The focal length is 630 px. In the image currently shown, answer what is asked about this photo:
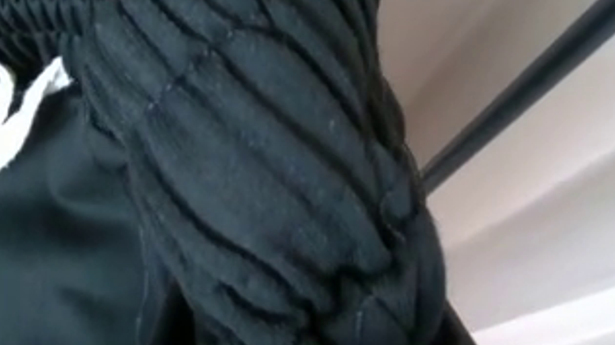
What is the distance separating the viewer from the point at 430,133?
2.881 ft

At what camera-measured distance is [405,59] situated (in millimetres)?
836

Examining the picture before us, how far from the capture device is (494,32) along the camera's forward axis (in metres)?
0.74

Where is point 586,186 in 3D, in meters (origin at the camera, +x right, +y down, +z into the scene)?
(0.334, 0.018, 0.798)

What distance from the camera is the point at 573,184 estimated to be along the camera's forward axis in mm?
817

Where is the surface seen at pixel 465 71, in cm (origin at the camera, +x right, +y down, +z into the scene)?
(18.9, -12.2, 79.4)

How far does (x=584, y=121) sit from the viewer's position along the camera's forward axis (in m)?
0.72

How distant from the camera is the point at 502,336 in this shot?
1.00 meters

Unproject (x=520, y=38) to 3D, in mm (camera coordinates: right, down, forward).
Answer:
(222, -142, 698)

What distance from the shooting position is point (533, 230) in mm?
889

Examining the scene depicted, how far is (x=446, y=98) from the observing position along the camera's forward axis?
2.748 feet

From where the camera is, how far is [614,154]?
2.488 ft
